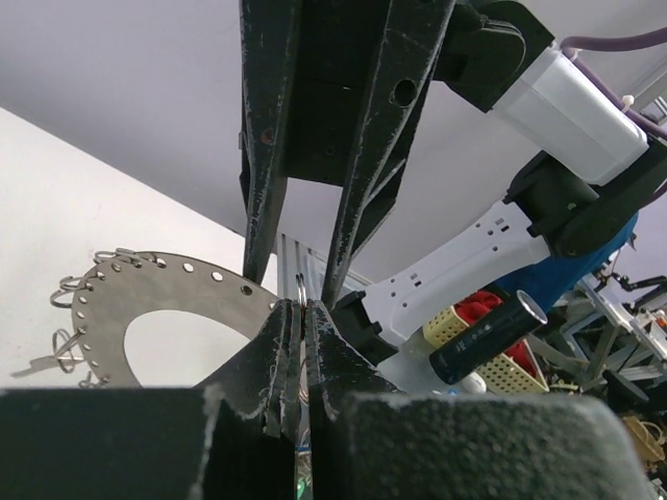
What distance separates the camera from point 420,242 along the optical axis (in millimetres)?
872

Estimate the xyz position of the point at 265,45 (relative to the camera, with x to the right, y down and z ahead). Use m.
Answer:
(-0.025, -0.074, 0.163)

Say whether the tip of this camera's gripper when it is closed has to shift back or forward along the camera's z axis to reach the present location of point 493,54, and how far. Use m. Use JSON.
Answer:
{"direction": "forward", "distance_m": 0.123}

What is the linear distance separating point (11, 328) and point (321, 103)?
367 mm

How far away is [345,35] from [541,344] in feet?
11.824

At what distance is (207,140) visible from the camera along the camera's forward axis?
66.7cm

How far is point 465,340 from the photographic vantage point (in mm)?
812

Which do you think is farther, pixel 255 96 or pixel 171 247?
pixel 171 247

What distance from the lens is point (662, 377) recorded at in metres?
3.013

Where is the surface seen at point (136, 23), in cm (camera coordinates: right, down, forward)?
(-25.2, -28.9, 56.2)

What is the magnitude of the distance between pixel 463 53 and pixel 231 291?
0.655 feet

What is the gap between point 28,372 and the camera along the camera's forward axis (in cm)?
36.6

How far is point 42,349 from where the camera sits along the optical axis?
0.389m

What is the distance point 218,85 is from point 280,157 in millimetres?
507

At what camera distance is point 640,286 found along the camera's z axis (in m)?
2.688

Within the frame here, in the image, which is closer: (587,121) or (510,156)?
(587,121)

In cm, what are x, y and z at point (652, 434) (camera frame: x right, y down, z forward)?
(216.3, 125.6, 315.3)

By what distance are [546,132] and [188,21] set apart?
1.479ft

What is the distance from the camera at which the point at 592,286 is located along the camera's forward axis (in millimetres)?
2794

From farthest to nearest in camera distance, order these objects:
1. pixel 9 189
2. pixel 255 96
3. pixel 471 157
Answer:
pixel 471 157
pixel 9 189
pixel 255 96

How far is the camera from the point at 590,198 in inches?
17.19

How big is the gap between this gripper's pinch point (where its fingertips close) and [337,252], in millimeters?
28

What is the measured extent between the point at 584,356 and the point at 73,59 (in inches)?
147.04

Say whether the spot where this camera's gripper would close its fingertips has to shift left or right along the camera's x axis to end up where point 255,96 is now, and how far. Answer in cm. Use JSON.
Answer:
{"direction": "left", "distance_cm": 1.9}

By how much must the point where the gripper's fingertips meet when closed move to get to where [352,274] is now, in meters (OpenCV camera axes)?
(0.046, 0.028, 0.734)

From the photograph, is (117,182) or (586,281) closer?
(117,182)

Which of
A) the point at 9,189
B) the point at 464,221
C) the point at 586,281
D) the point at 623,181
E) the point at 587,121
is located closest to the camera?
the point at 587,121
